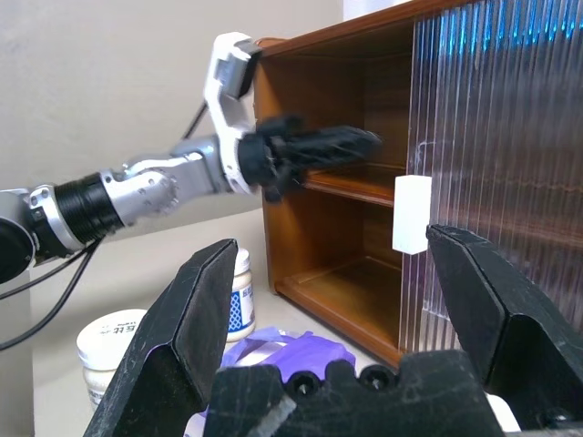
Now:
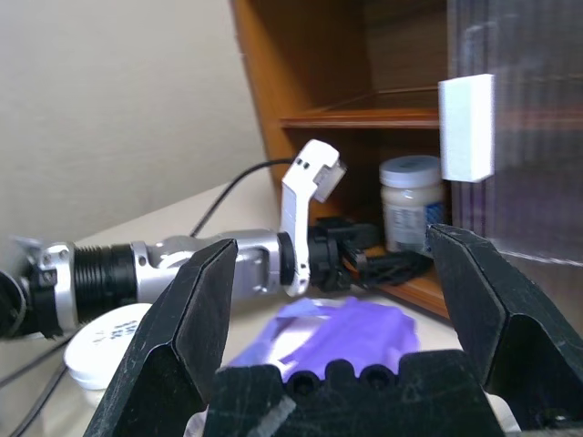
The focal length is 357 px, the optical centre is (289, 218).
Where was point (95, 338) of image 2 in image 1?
[103, 330]
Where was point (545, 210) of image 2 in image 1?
hidden
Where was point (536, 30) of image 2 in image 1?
[463, 154]
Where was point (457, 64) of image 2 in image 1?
[412, 165]
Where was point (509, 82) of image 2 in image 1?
[445, 185]
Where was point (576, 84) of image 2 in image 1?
[486, 196]
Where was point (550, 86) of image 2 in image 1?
[470, 194]
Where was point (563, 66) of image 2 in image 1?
[478, 182]
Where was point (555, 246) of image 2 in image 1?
hidden
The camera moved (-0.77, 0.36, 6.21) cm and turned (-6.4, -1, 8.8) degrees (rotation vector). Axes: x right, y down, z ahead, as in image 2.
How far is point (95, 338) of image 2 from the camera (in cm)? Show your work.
In image 1: (103, 330)
Lens distortion: small
With the camera's turn undone = (103, 330) rotated by (6.4, 1, -8.8) degrees = (132, 312)
Shift in x = 132 - 95 = 37 px
Pixels from centre = 132 - 289 = -157 px
Depth = (focal length * move right - pixels from centre * move ahead) / shift = (357 * (-0.77) - (-157) * 6.21) / 37 = (-274.89 - (-974.97)) / 37 = 700.08 / 37 = 18.9 cm
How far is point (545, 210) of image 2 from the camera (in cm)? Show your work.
In image 1: hidden, so can't triangulate
Depth by eye ~ 19.8 cm
